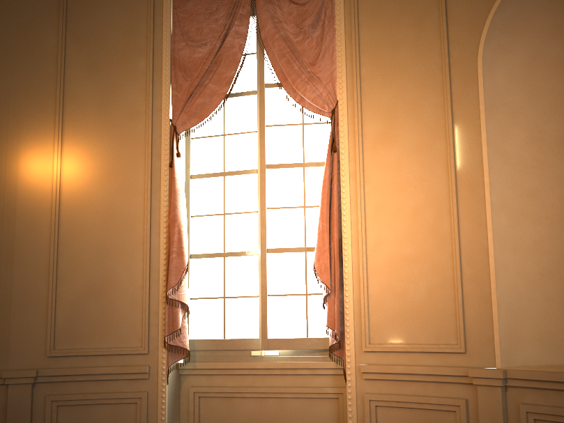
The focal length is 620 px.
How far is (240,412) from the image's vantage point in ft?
14.7

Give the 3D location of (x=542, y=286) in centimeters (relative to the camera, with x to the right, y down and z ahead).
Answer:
(153, 44, 351)

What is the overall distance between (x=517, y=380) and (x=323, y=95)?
7.50 feet

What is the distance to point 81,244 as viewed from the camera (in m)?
4.60

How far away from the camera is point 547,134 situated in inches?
144

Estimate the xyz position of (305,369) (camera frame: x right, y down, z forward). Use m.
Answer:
(0.16, 1.12, 4.33)

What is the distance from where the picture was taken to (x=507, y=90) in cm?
370

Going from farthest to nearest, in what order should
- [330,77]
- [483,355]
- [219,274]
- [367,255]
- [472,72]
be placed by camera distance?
[219,274]
[330,77]
[367,255]
[472,72]
[483,355]

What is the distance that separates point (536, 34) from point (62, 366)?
3.85 meters

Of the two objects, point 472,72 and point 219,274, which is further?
point 219,274

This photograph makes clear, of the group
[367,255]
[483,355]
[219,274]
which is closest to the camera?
[483,355]

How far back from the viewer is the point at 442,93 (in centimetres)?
382

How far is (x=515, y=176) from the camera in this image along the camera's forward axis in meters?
3.61

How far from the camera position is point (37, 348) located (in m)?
4.45

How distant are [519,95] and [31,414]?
387cm

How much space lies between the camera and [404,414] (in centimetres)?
373

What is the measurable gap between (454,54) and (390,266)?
1.39 metres

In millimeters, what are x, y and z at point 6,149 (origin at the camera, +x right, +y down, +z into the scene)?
(-1983, -446, 4645)

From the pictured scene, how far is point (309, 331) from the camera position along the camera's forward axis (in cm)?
433

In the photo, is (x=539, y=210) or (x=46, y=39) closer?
(x=539, y=210)

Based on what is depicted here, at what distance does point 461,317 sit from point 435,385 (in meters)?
0.45

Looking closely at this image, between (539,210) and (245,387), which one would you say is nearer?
(539,210)

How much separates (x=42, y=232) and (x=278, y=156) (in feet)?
5.84
